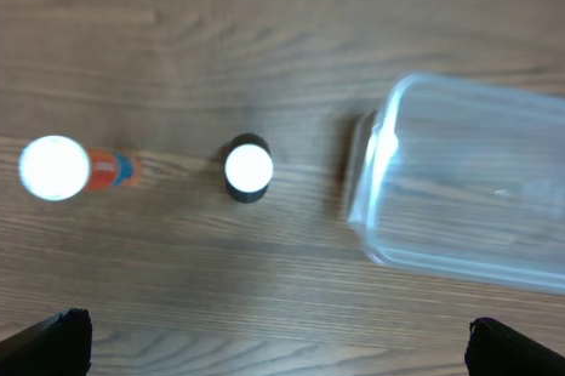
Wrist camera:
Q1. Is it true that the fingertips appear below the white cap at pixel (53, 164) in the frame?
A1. yes

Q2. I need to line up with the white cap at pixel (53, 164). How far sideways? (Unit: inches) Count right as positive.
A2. -4.7

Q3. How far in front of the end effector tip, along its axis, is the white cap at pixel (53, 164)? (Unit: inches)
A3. 4.9

